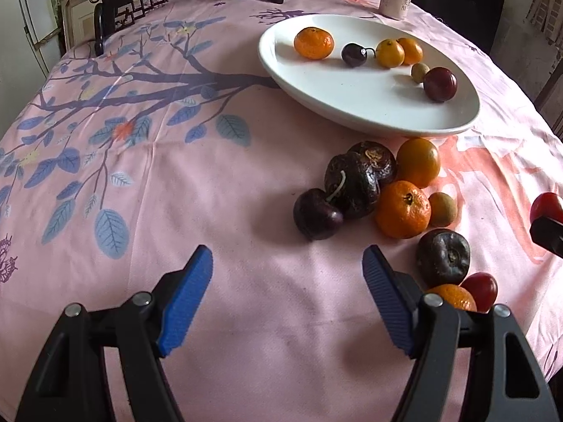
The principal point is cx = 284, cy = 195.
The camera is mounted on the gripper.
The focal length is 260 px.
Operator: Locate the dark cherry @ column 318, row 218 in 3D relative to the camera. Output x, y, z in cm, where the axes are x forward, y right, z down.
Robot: (14.3, 1.8, 2.1)
